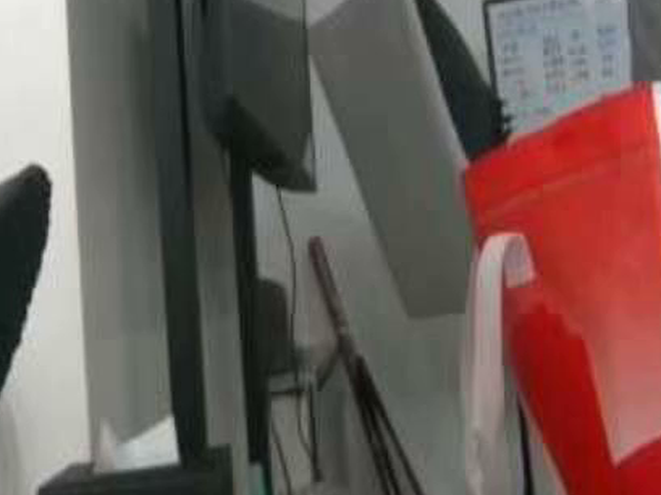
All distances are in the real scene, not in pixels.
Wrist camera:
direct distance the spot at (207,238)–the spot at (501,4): 1.70 metres
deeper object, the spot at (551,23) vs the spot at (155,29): the spot at (551,23)
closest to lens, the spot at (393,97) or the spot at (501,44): the spot at (393,97)
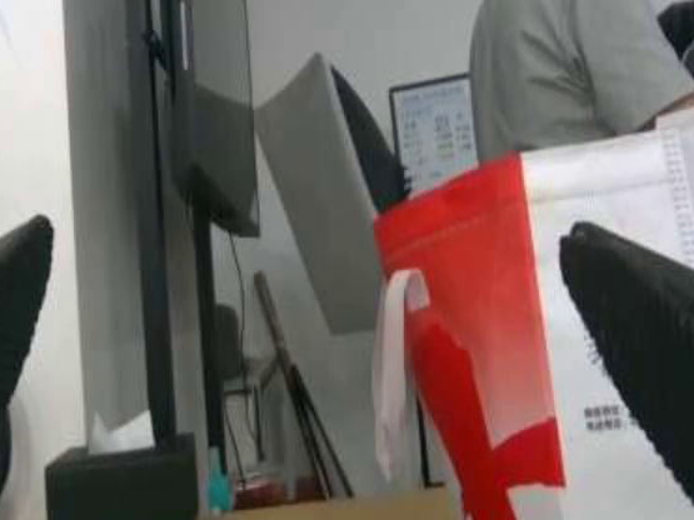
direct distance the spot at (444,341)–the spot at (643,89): 0.80 metres
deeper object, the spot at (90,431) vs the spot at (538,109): the spot at (538,109)
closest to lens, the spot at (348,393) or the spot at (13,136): the spot at (13,136)
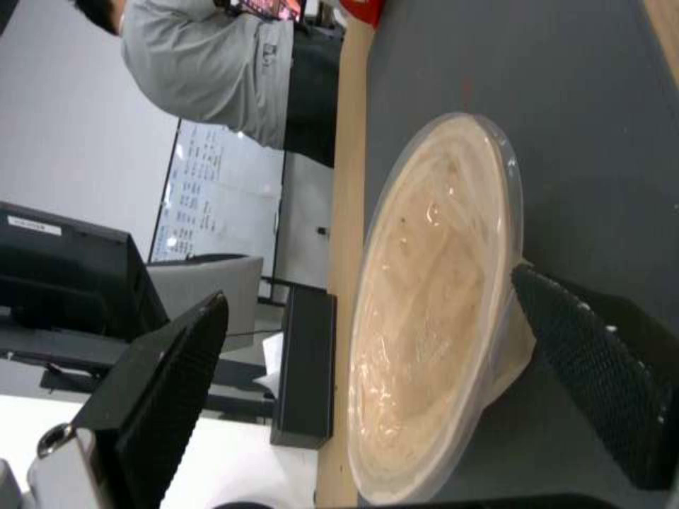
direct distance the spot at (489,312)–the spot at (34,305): 0.98 metres
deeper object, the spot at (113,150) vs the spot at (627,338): the spot at (113,150)
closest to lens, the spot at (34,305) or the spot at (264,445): the spot at (264,445)
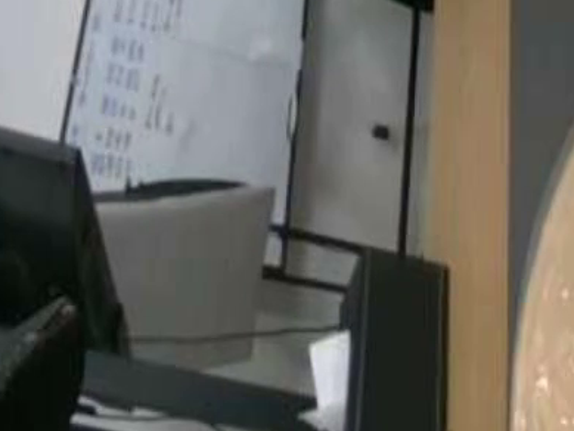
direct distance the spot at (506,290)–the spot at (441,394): 0.16 metres
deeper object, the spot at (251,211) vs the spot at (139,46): the spot at (139,46)
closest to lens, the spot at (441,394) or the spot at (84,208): the spot at (441,394)
